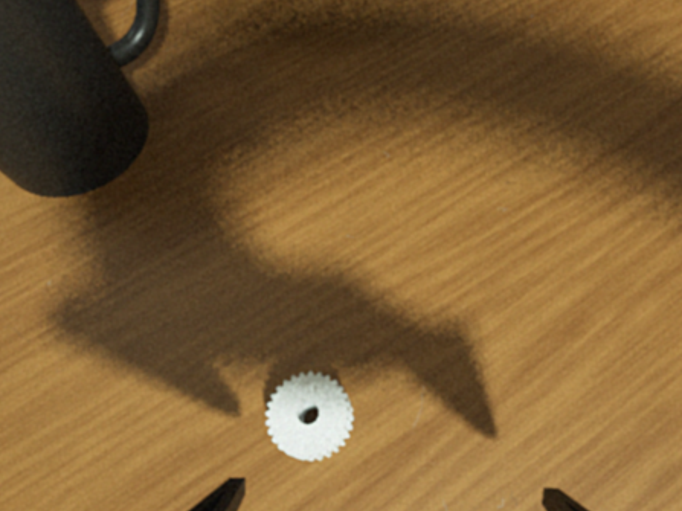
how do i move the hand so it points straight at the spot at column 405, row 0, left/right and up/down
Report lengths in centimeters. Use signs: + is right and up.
+1.3, +20.9
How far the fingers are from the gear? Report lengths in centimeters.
4.7
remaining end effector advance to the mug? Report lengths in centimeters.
4.4
